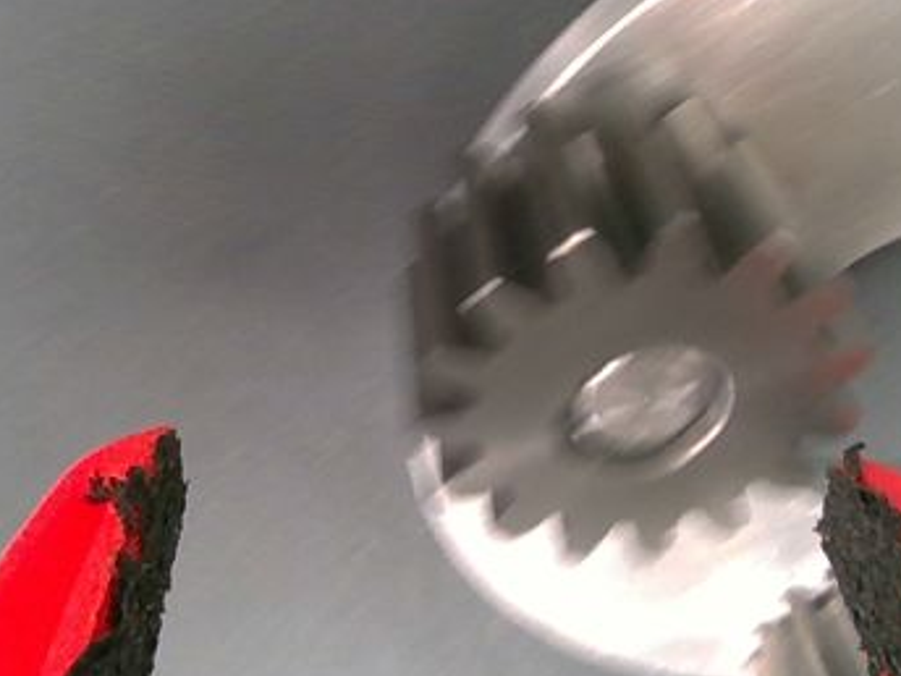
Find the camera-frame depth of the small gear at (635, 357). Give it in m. From the viewpoint of this photo, the small gear at (635, 357) is 0.105 m away.
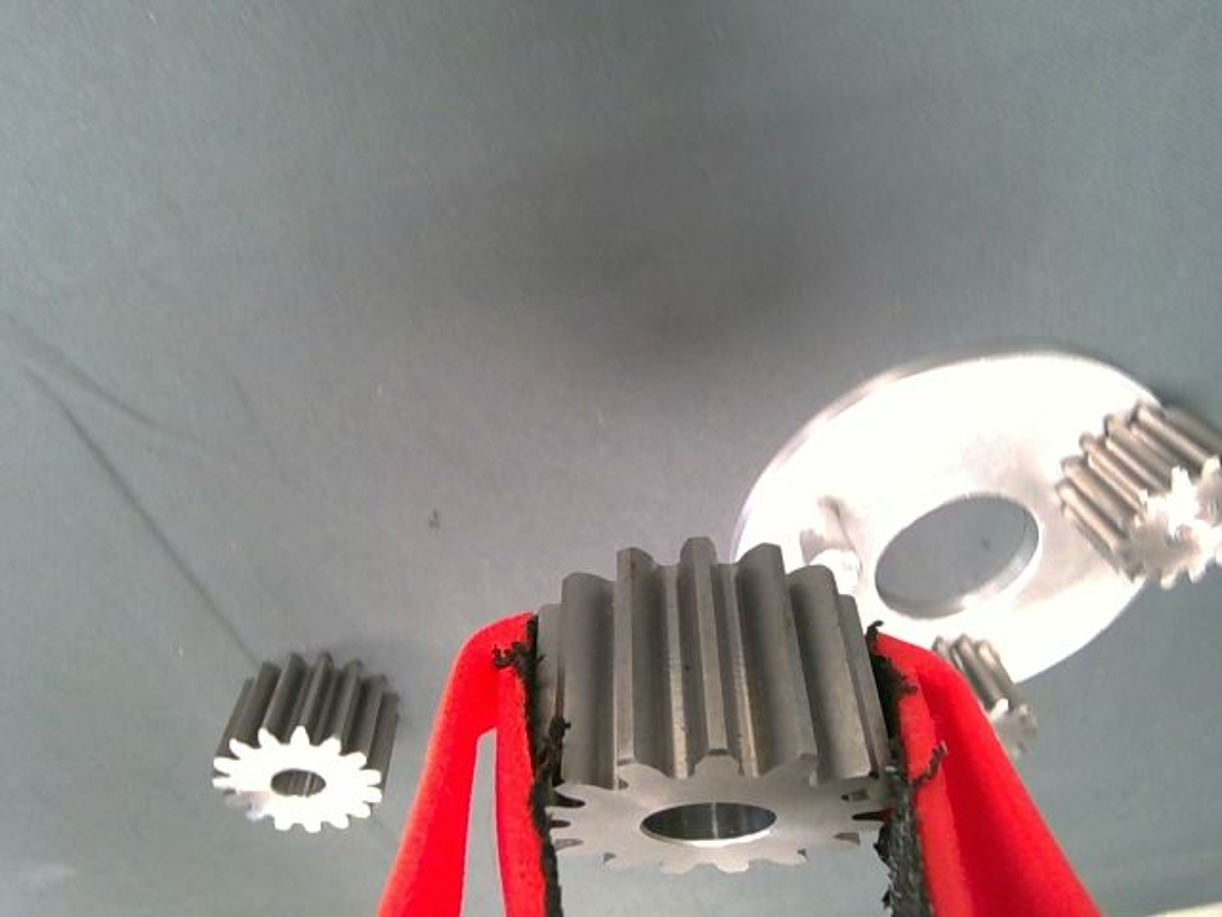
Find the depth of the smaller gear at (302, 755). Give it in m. From the viewpoint of this photo, the smaller gear at (302, 755) is 0.217 m away.
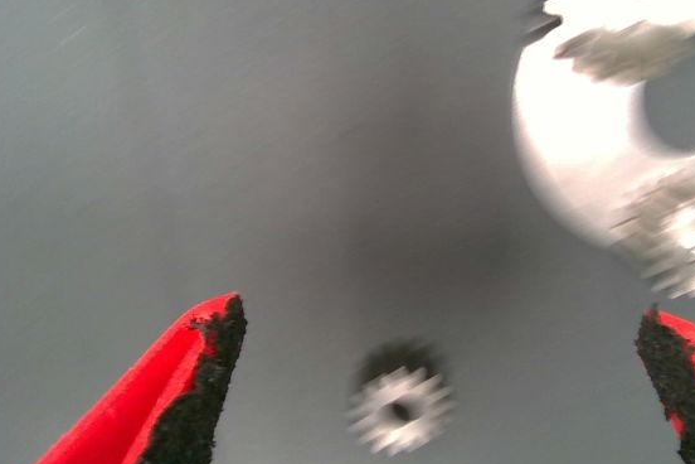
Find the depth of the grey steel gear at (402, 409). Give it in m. From the viewpoint of this photo, the grey steel gear at (402, 409) is 0.246 m away.
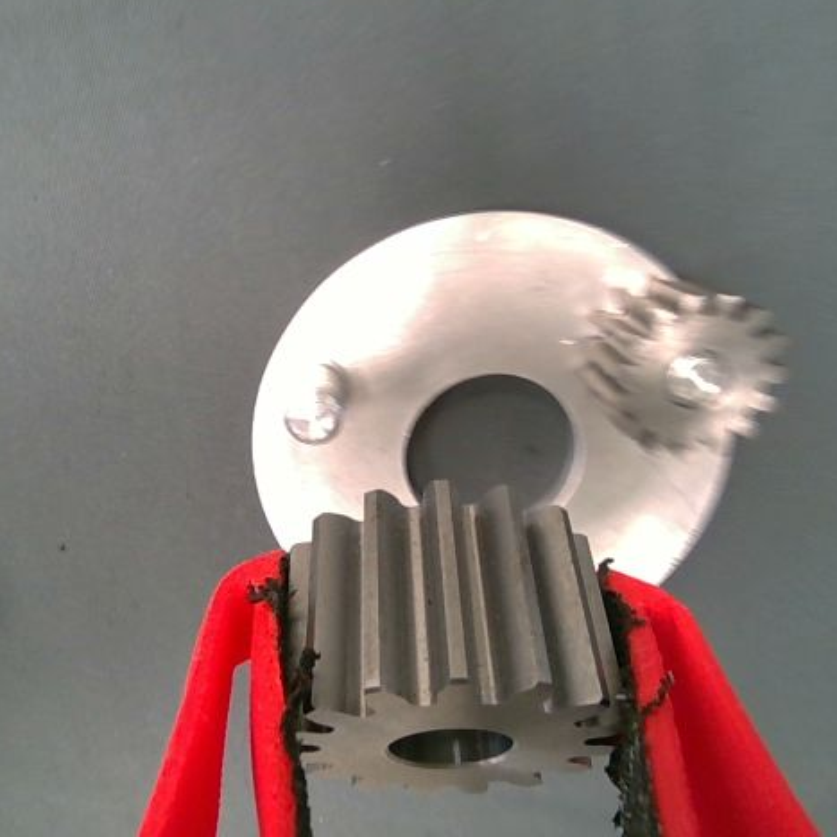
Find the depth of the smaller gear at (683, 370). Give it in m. From the viewpoint of this photo, the smaller gear at (683, 370) is 0.165 m away.
